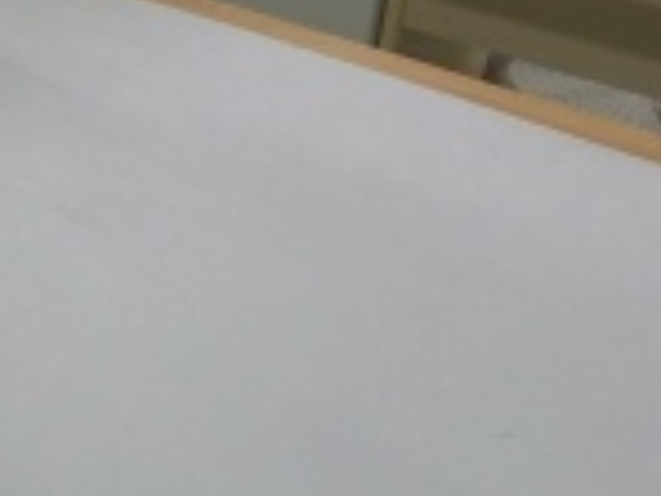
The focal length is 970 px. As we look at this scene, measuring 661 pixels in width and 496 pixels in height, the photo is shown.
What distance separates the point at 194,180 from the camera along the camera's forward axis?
36.1 centimetres

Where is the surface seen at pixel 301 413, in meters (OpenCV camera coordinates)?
(-0.008, 0.042, 0.258)

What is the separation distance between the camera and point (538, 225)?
1.234 feet

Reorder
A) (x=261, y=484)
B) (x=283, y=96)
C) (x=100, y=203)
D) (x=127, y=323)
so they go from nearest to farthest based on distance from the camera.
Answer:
(x=261, y=484) < (x=127, y=323) < (x=100, y=203) < (x=283, y=96)

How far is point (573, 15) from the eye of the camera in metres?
1.508

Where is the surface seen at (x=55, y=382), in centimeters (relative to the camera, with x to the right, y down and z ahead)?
(-7.2, 3.5, 25.0)

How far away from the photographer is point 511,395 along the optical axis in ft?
0.927

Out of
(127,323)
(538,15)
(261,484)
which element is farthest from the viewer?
(538,15)

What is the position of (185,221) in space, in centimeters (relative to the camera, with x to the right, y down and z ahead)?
(-5.1, -0.9, 33.4)

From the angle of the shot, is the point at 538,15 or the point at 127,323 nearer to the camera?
the point at 127,323

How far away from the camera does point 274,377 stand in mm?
269

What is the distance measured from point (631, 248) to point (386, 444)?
160 mm

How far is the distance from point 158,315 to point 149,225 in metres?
0.053

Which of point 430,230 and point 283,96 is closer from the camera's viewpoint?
point 430,230

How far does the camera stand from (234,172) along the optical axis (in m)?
0.372

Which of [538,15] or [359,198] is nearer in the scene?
[359,198]

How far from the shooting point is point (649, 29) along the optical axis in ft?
4.808

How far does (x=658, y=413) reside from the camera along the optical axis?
289mm

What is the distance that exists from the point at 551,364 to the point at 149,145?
6.80 inches

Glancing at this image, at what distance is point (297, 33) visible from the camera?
0.593 meters

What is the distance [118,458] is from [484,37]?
1436 millimetres

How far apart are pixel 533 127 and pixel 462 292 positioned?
0.162 meters

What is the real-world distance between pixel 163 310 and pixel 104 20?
0.271 m
